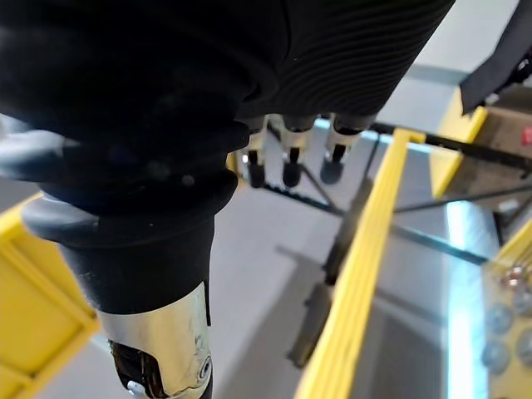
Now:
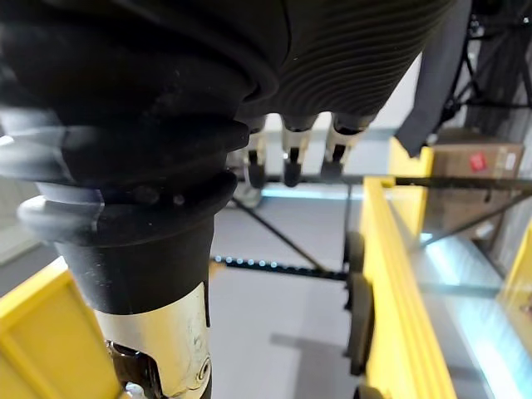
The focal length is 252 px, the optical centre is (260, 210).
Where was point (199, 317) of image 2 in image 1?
on the gripper
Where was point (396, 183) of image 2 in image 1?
[426, 141]
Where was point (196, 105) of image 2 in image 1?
on the gripper
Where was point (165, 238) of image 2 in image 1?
on the gripper
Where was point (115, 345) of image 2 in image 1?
on the gripper
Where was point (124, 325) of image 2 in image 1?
on the gripper
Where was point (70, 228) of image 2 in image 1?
on the gripper
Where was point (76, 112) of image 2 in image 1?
on the gripper
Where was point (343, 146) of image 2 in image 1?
on the gripper
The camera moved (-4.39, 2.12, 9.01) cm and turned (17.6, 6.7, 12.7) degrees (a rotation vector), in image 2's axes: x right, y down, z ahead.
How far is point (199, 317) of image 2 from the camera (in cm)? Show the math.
In image 1: it moves with the camera, so can't triangulate
Estimated depth ≈ 8.6 cm
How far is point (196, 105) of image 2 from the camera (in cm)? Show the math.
In image 1: it moves with the camera, so can't triangulate
Estimated depth ≈ 5.7 cm
